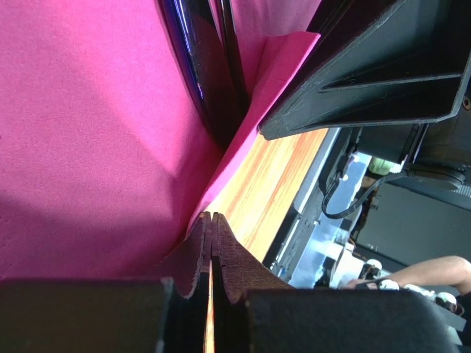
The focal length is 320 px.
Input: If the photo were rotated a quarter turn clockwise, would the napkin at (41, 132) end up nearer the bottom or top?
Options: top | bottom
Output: top
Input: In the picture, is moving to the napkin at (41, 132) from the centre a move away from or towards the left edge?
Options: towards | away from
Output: towards
